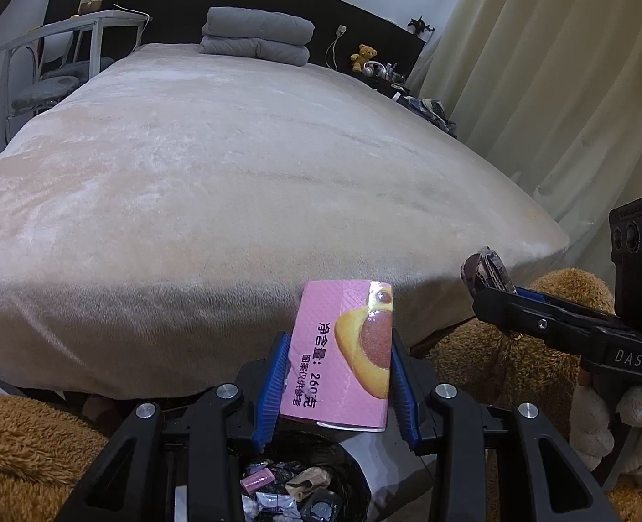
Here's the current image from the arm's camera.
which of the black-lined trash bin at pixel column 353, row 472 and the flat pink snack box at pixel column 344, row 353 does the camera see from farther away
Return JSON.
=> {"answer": "black-lined trash bin"}
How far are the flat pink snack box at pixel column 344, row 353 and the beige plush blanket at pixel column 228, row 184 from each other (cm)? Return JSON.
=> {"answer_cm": 21.4}
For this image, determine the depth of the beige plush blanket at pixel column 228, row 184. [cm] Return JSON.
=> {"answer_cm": 25.6}
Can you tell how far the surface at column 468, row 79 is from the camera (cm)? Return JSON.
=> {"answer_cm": 146.1}
